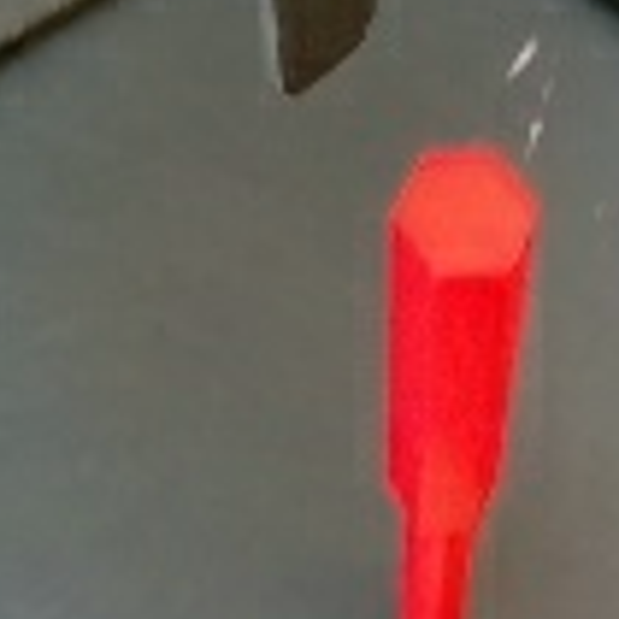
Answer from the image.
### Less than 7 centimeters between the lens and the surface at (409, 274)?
no

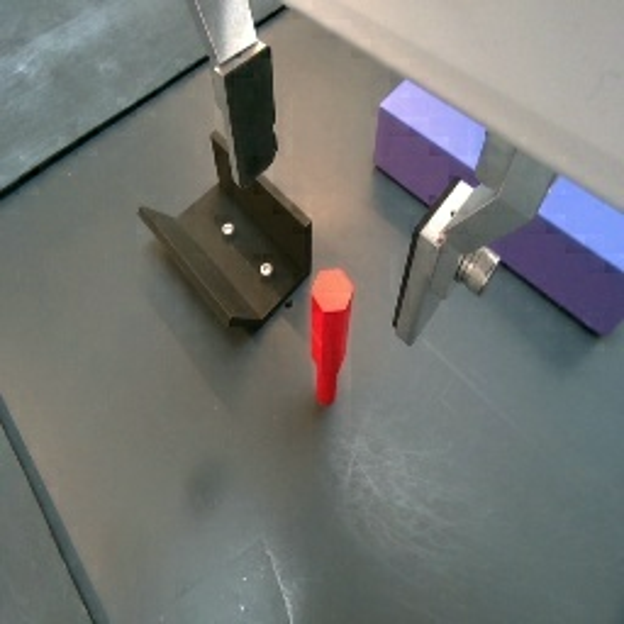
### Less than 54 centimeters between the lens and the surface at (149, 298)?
yes

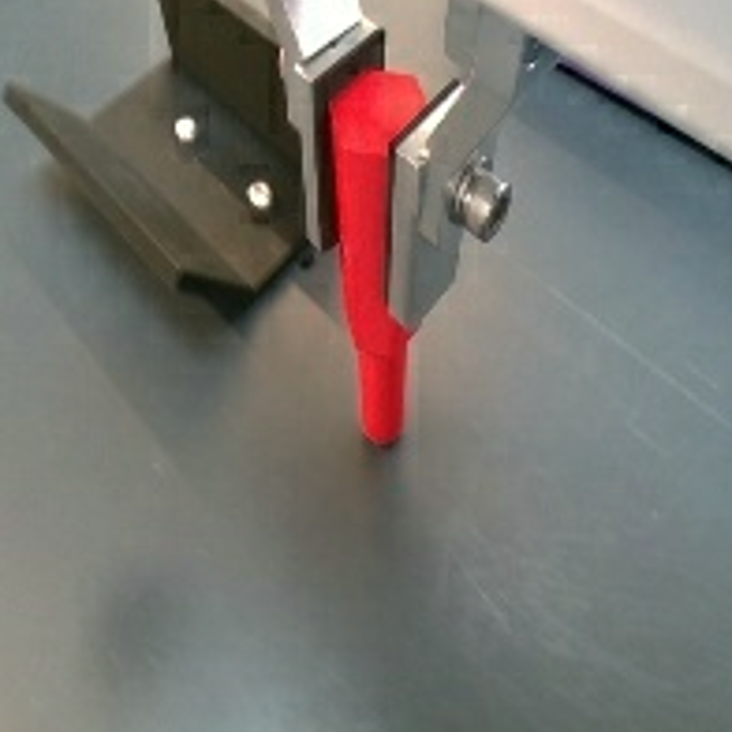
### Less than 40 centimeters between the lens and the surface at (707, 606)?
yes

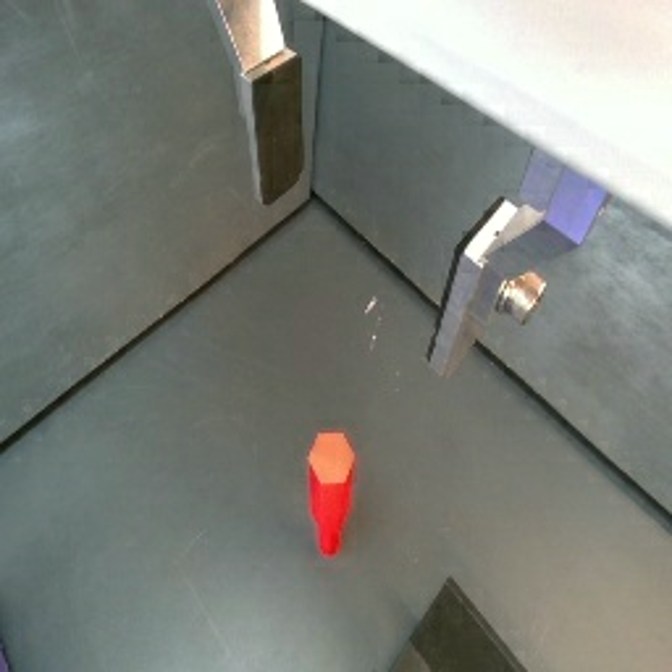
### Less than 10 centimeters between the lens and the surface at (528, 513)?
no

